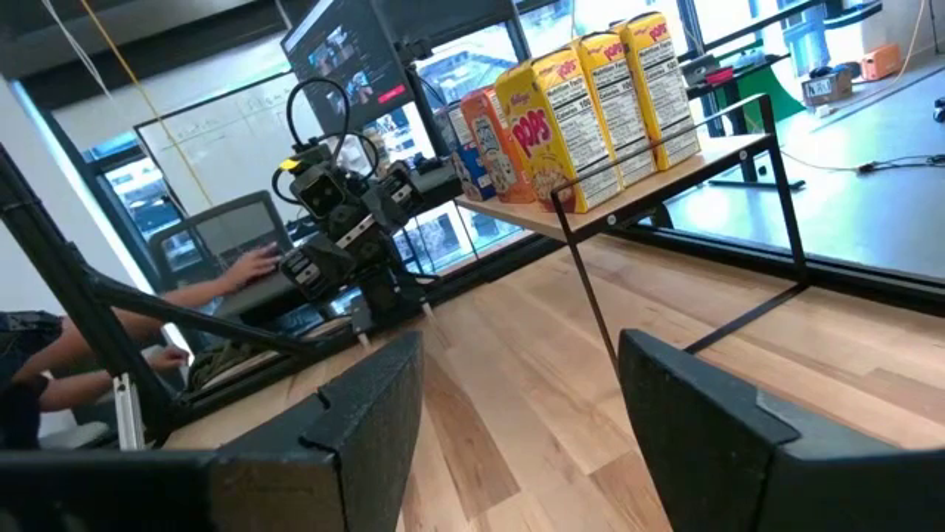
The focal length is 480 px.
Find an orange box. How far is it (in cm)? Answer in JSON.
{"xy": [880, 61], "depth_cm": 316.4}
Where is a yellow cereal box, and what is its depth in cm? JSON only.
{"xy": [542, 93], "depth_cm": 35.8}
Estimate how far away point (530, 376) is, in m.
0.480
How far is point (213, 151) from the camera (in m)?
3.148
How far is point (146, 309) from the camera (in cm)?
66.1
